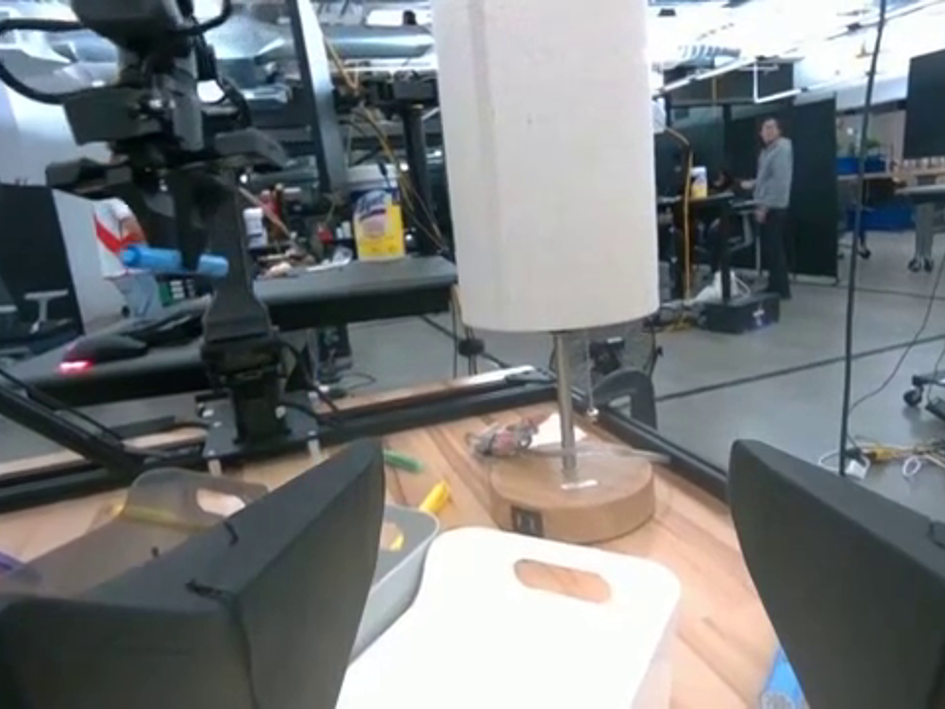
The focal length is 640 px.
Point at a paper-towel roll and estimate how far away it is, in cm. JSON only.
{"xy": [542, 75], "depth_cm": 38.9}
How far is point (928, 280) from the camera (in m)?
5.11
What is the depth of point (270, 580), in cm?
6.3
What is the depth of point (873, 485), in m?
2.37
